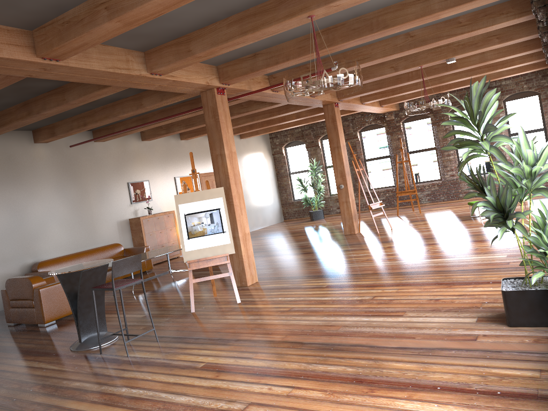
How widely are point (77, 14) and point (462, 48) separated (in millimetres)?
6304

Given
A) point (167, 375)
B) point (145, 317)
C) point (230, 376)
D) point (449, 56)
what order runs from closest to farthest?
point (230, 376) < point (167, 375) < point (145, 317) < point (449, 56)

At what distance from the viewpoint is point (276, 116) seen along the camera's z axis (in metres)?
11.9

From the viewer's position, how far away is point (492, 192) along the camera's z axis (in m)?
3.86

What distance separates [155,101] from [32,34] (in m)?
3.24

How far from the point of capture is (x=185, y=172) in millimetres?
13538

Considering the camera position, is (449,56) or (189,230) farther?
(449,56)

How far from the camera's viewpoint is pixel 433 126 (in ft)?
47.9

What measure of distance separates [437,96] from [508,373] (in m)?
5.85

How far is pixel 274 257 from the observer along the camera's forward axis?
9.59 metres

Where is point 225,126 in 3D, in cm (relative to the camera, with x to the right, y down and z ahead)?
(-75, -89, 735)

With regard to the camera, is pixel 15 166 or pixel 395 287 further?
pixel 15 166

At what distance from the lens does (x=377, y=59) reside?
7376 mm

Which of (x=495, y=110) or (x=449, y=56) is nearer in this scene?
(x=495, y=110)

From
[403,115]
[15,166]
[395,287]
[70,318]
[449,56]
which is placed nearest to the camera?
[395,287]

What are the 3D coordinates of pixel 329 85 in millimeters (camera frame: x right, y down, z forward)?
(522, -926, 4469)

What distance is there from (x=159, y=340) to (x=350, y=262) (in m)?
3.61

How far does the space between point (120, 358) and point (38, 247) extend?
575cm

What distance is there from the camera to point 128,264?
5.03m

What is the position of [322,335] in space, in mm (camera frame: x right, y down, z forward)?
(466, 1444, 4514)

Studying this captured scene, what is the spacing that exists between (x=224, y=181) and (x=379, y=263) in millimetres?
2710

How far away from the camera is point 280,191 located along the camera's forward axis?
17621 millimetres

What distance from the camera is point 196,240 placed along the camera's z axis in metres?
6.46
